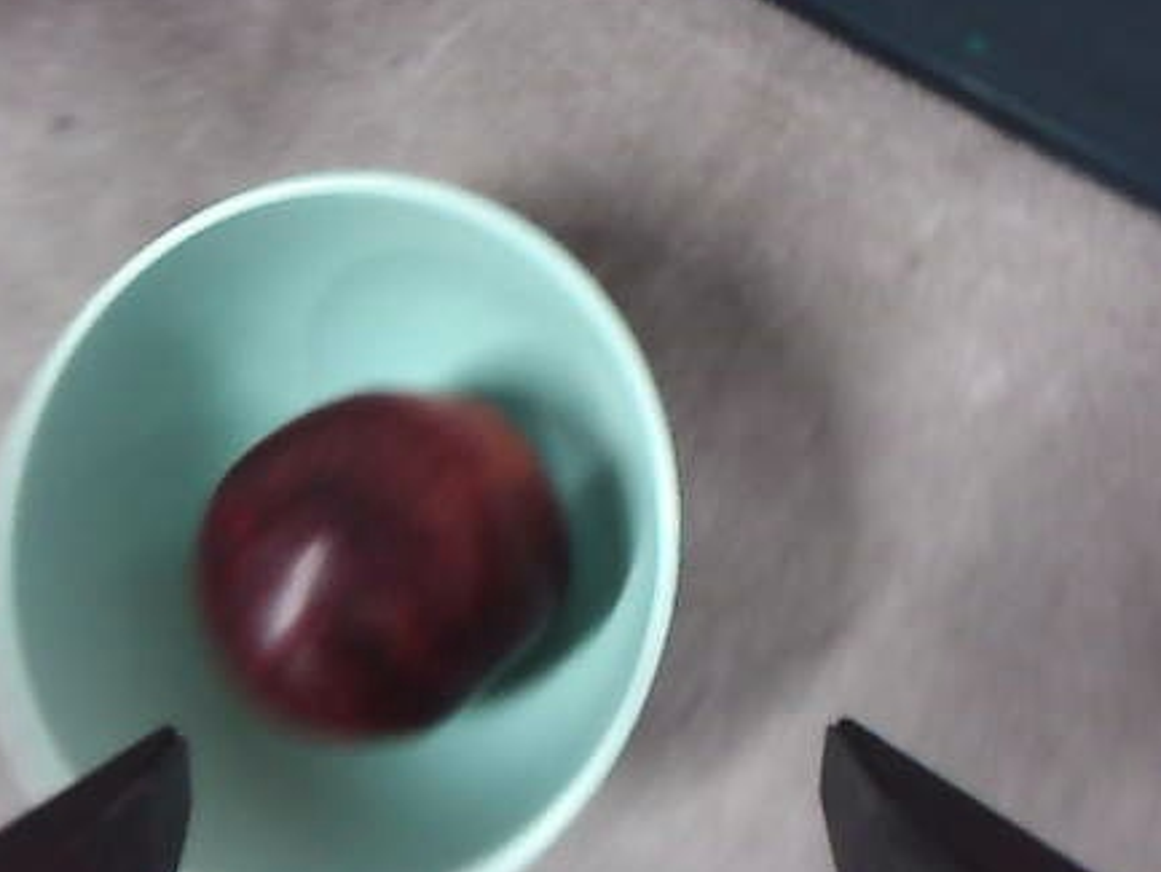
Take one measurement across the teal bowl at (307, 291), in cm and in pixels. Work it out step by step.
Physical size ≈ 11.2 cm
Opposite edges: (80, 311), (586, 799)
Size in the image = √((586 - 80)² + (799 - 311)²) = 703 px
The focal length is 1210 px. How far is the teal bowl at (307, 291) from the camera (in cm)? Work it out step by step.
Depth = focal length · physical size / size in the image = 1210 · 11.2 / 703 = 19.3 cm
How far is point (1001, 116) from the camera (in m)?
0.218
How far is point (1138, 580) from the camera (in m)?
0.205
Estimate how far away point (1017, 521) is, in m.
0.212
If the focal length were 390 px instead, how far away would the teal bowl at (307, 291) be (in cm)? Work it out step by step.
Depth = focal length · physical size / size in the image = 390 · 11.2 / 703 = 6.2 cm
